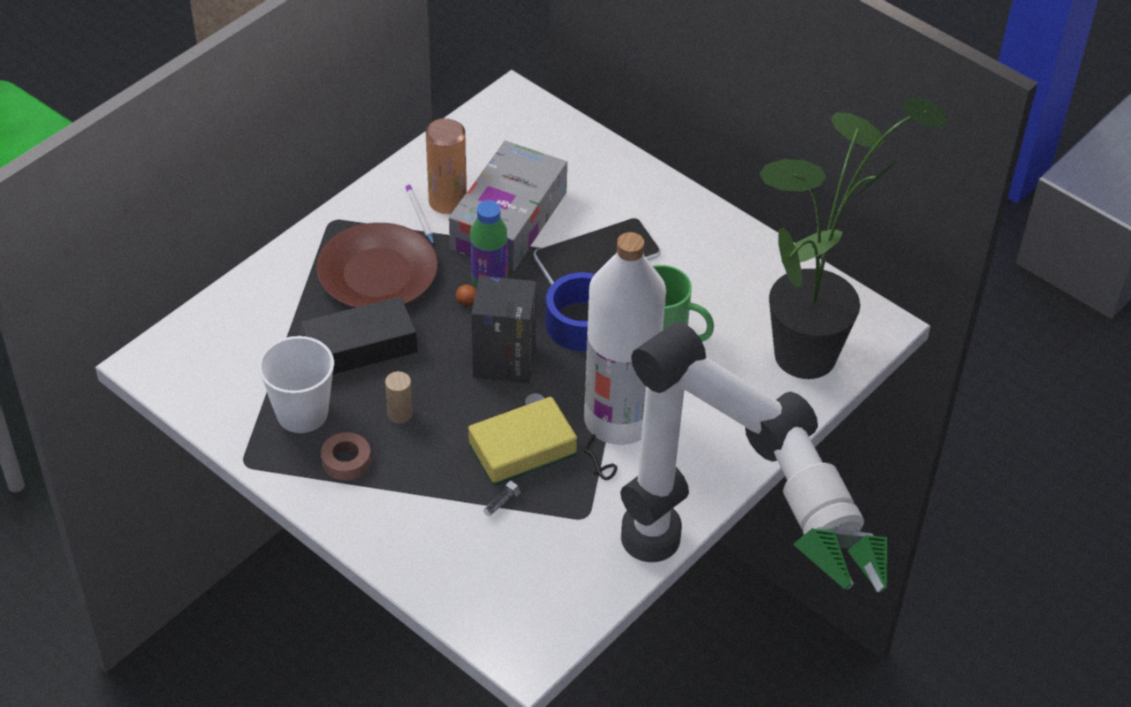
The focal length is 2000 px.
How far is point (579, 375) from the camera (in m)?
2.523
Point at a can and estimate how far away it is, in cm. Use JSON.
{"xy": [445, 164], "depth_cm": 263.2}
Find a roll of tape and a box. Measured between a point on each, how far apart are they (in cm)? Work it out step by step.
Roll of tape: pixel (348, 467), depth ≈ 239.5 cm
Box: pixel (364, 334), depth ≈ 250.7 cm
Difference in the image plane ≈ 16.0 cm
Depth difference = 250.7 - 239.5 = 11.2 cm
Straight-line distance = sqrt(difference in the image plane^2 + depth difference^2) = sqrt(16.0^2 + 11.2^2) = 19.5 cm
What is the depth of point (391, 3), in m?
2.908
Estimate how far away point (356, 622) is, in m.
3.341
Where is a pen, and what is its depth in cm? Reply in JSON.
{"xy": [420, 213], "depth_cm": 269.4}
